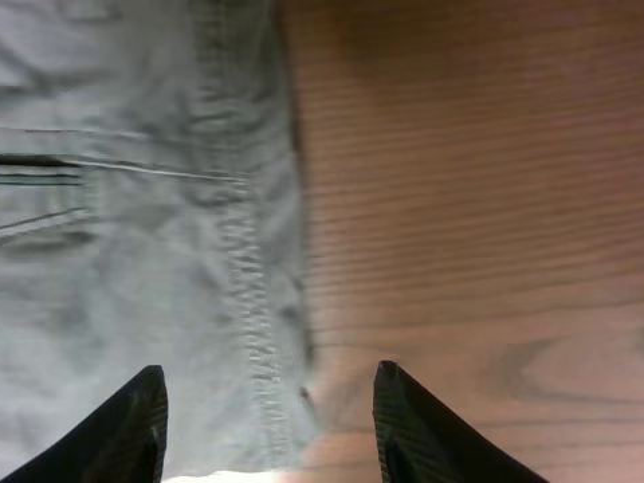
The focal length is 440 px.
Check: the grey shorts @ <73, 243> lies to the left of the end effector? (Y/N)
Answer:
Y.
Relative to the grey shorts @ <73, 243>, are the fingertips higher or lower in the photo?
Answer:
Lower.
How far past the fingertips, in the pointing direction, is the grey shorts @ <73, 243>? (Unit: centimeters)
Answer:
8.8cm.
